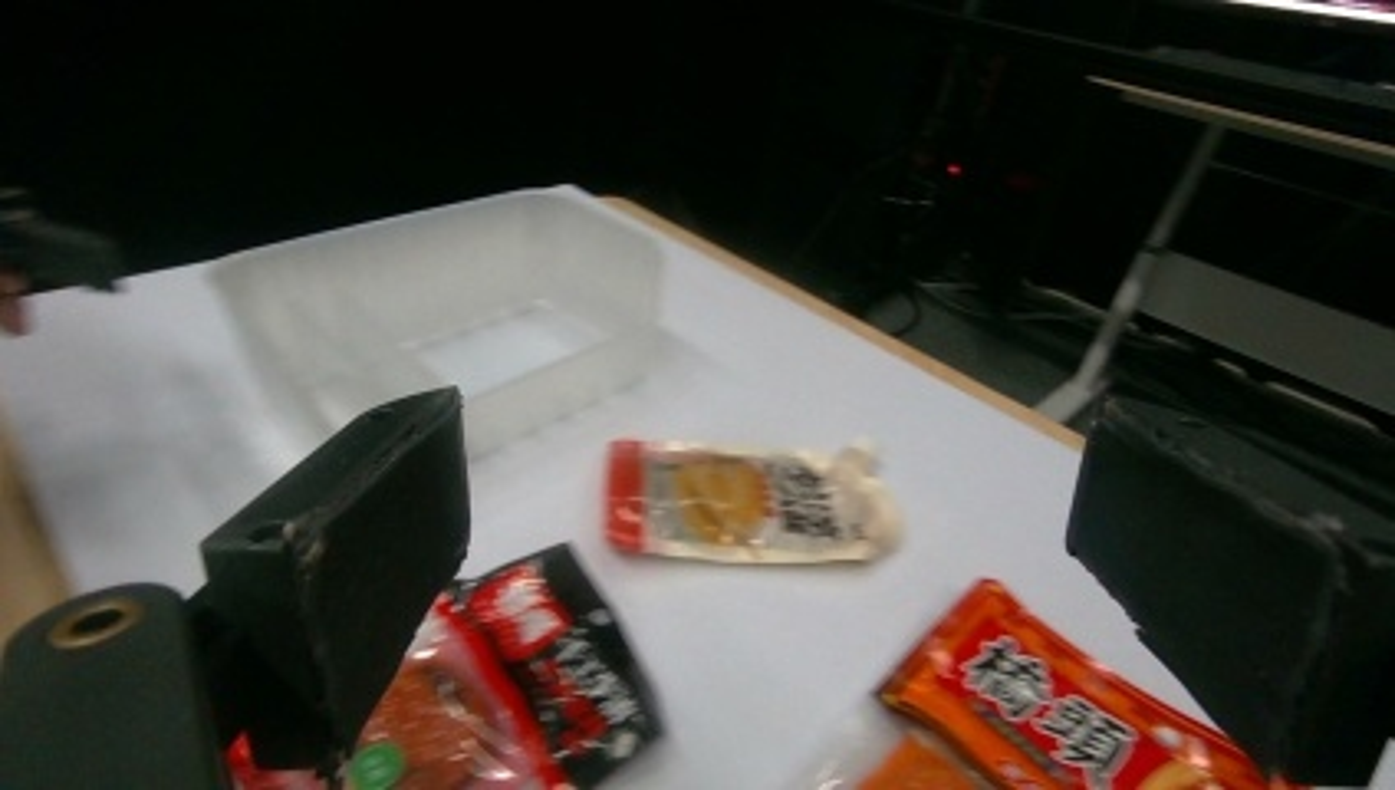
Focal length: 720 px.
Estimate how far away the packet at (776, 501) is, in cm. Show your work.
Physical size ≈ 16.0 cm
Edges: (607, 501), (889, 501)
Apparent size = 889 - 607 = 282 px
Depth = focal length * physical size / apparent size = 720 * 16.0 / 282 = 40.9 cm
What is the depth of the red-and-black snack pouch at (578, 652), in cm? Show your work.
Physical size ≈ 5.0 cm
Edges: (521, 689), (621, 625)
Apparent size = sqrt((621 - 521)^2 + (689 - 625)^2) = 119 px
Depth = focal length * physical size / apparent size = 720 * 5.0 / 119 = 30.3 cm
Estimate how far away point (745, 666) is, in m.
0.33
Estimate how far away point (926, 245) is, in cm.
203.6
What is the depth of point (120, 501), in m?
0.36
